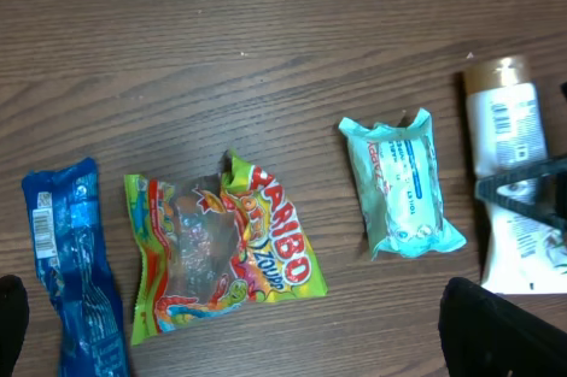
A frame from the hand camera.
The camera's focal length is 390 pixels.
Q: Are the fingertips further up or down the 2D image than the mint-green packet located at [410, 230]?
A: Down.
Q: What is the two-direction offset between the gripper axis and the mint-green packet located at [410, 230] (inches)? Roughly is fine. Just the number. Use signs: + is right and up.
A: 6, -4
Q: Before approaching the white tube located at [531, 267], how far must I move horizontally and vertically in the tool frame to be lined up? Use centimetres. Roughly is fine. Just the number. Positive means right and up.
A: 26, -15
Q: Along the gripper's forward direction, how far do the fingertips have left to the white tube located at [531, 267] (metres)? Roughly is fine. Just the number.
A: 0.18
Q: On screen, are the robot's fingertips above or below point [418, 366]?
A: Above.
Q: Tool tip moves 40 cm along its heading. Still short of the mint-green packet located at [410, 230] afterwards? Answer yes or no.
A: No.
